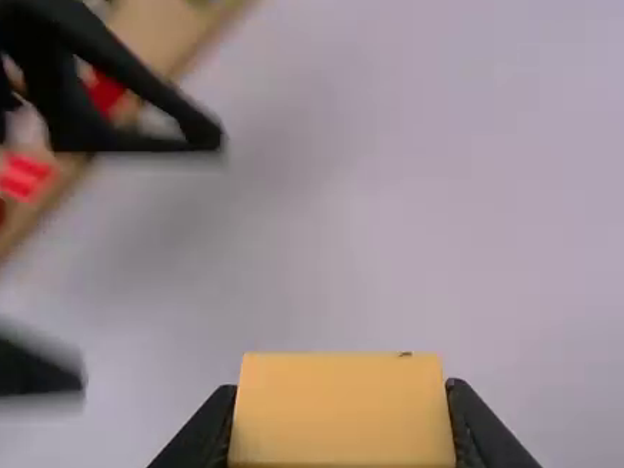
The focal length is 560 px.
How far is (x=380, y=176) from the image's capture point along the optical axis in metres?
0.28

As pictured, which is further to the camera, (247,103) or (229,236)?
(247,103)

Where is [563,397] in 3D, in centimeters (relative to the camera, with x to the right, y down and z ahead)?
(8.7, 5.7, 19.2)

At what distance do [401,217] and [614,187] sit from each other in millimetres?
90

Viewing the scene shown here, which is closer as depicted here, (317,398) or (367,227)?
(317,398)

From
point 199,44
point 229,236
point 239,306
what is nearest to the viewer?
point 239,306

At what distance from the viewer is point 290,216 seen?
0.30 metres

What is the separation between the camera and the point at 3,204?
1.406ft

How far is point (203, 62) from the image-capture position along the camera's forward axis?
403 millimetres

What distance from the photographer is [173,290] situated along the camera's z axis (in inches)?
12.60

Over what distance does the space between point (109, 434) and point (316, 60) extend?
9.43 inches

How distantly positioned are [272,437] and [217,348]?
210 millimetres

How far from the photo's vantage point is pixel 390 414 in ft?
0.27

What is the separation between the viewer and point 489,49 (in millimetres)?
272

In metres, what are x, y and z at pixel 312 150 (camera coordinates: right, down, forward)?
(0.000, -0.046, 0.308)

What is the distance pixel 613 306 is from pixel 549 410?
43mm

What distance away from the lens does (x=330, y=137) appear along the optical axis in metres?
0.30
